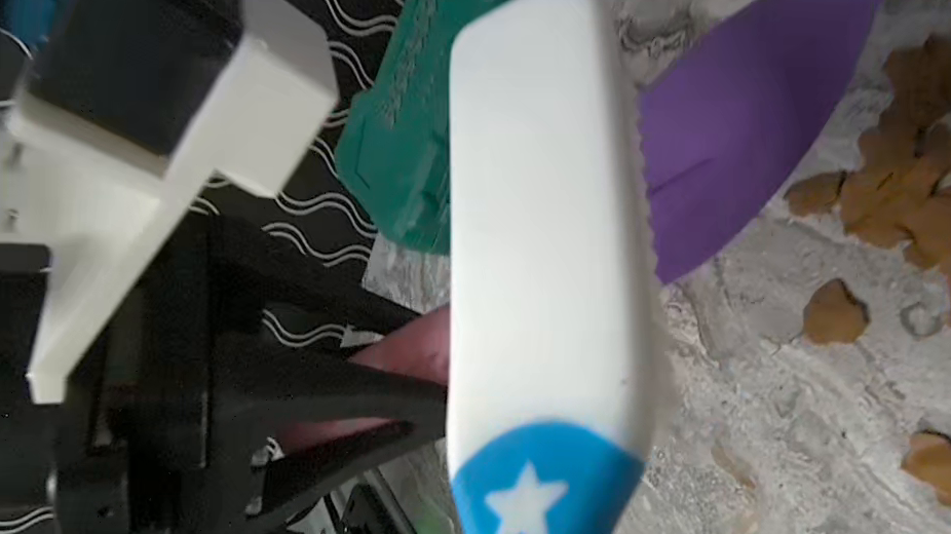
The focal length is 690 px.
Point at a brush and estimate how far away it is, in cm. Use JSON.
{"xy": [549, 220], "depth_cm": 11.2}
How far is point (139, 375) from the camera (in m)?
0.158
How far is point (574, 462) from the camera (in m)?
0.093
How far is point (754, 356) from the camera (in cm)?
29.2
